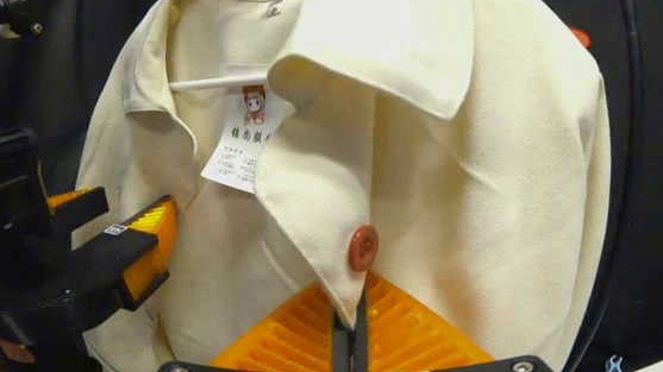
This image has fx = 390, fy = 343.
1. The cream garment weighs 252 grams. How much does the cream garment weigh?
252 grams
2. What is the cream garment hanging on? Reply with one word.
Hanger
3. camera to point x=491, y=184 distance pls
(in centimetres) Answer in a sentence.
The camera is separated from point x=491, y=184 by 15.6 centimetres.
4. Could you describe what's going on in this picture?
A cream-coloured collared garment hangs on a white hanger against a dark background, with a printed paper tag inside its neck opening. Orange ribbed gripper fingers with black parts reach in from the bottom, close to the garment's front edge, and another black and orange gripper is at the left.
